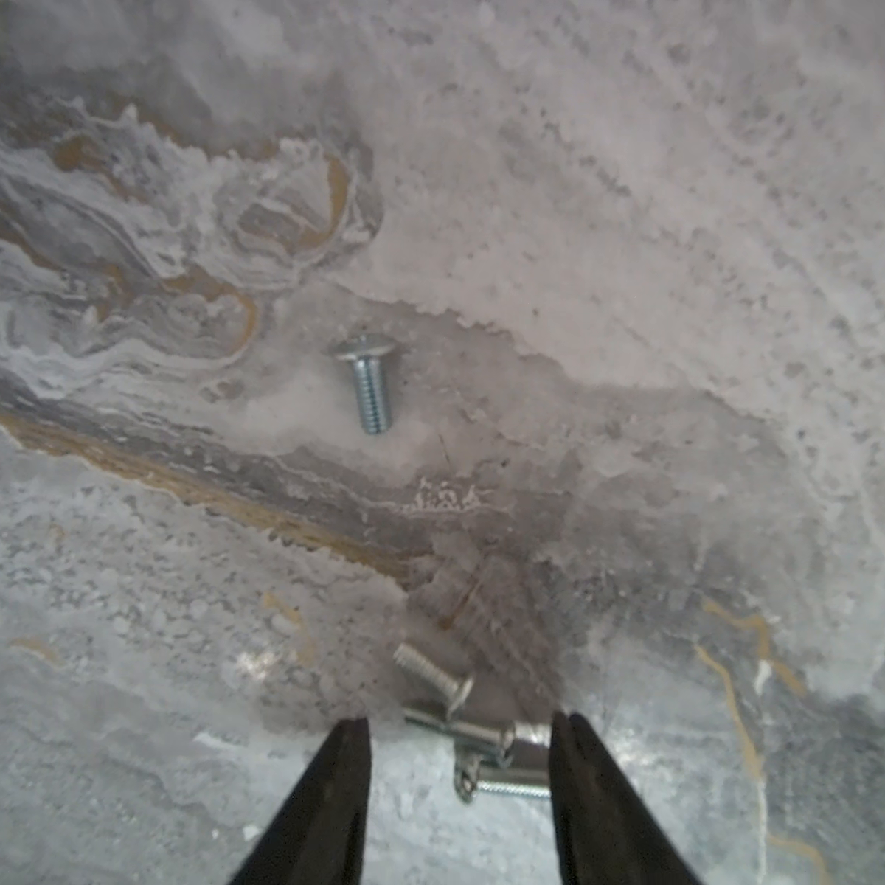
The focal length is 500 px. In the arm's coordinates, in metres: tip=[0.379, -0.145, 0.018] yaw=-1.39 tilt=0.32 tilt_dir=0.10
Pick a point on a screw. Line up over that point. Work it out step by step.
Screw: pixel (361, 352)
Going straight down, the gripper lands at: (459, 714)
Offset right in the image ≈ -0.015 m
Offset up in the image ≈ 0.067 m
Image right, in the arm's axes = (cos(yaw), sin(yaw)) = (cos(-1.39), sin(-1.39)) = (0.180, -0.984)
Image up, in the arm's axes = (-sin(yaw), cos(yaw)) = (0.984, 0.180)
Move = offset right × image right + offset up × image up = -0.015 × (0.180, -0.984) + 0.067 × (0.984, 0.180) = (0.063, 0.027) m
Target = tip + move = (0.379, -0.145) + (0.063, 0.027) = (0.442, -0.118) m
Length of the move = √(0.063² + 0.027²) = 0.069 m
Already lined up (within 0.02 m)? 0.069 ≥ 0.02, so no
